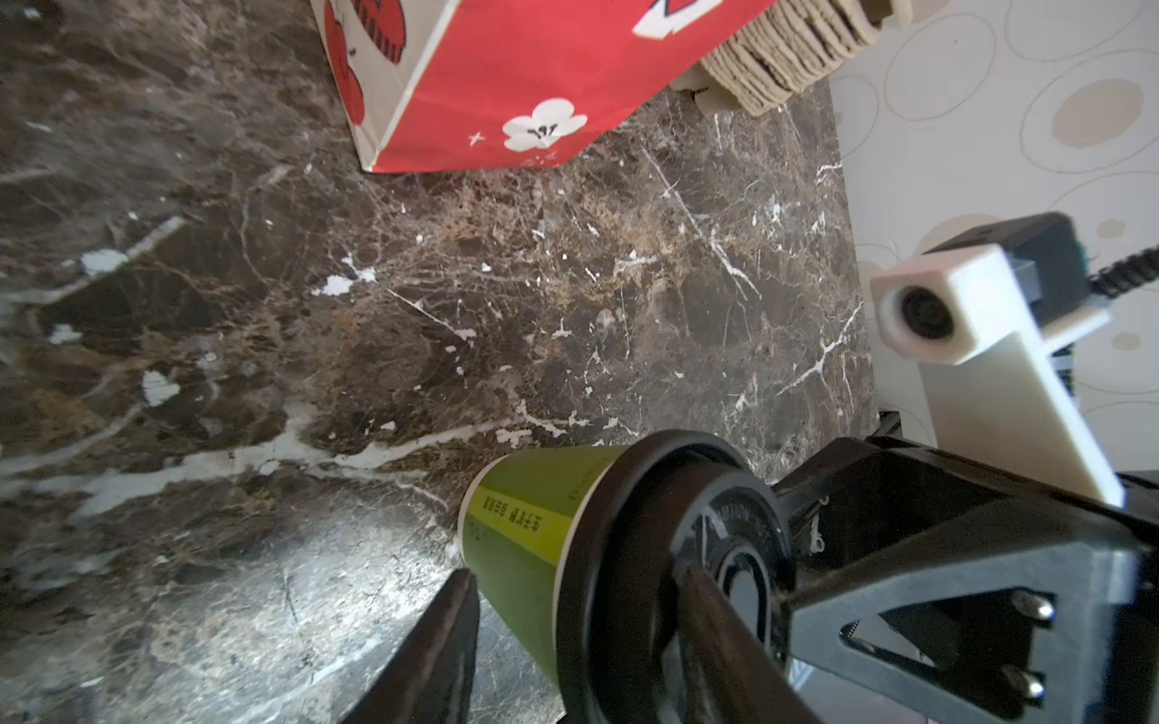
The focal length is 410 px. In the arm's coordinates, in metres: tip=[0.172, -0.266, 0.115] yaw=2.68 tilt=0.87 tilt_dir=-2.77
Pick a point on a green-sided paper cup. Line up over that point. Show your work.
Green-sided paper cup: pixel (525, 501)
Where the gripper would land: (573, 590)
Gap right in the picture ≈ 0.015 m, after correcting for the viewing angle (in raw pixels, the point is left of the landing spot)
Gap up in the picture ≈ 0.011 m
Picture right, in the arm's axes = (cos(yaw), sin(yaw)) = (cos(2.68), sin(2.68)) = (-0.895, 0.445)
Picture up, in the arm's axes = (-sin(yaw), cos(yaw)) = (-0.445, -0.895)
Move = gap right * picture right + gap up * picture up = 0.015 * (-0.895, 0.445) + 0.011 * (-0.445, -0.895) = (-0.018, -0.003) m
Goal = tip + move = (0.172, -0.266) + (-0.018, -0.003) = (0.154, -0.269) m
Distance to move = sqrt((-0.018)^2 + (-0.003)^2) = 0.018 m
Already lined up (within 0.02 m)? 0.018 < 0.02, so yes
